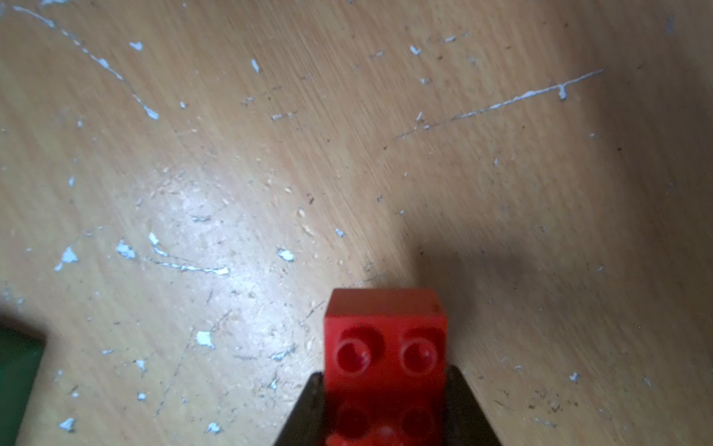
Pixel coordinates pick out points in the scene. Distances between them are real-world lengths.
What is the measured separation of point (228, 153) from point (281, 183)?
0.080 ft

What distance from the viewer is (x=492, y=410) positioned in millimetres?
141

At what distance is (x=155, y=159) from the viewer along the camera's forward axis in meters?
0.132

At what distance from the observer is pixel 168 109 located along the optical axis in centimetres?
12.8

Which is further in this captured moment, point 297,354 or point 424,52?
point 297,354

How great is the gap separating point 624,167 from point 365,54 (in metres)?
0.110

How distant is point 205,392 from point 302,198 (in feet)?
0.309

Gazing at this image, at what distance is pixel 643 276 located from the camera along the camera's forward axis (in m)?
0.127

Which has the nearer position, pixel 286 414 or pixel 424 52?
pixel 424 52

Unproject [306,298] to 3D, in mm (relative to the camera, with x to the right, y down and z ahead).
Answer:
(-21, 30, 138)

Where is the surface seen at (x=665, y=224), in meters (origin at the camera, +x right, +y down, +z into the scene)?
(0.125, 0.000, 0.122)

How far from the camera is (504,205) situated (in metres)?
0.125

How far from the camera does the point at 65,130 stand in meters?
0.133

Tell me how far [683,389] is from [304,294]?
168mm

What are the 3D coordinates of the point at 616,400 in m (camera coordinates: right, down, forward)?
(0.114, 0.072, 0.137)

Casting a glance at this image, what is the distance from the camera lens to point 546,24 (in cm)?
11.3

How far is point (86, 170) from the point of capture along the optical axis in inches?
5.31

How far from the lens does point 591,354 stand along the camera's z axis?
134 millimetres

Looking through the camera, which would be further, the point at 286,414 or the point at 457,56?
the point at 286,414

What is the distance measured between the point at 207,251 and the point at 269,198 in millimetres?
34

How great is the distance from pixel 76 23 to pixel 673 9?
0.744ft
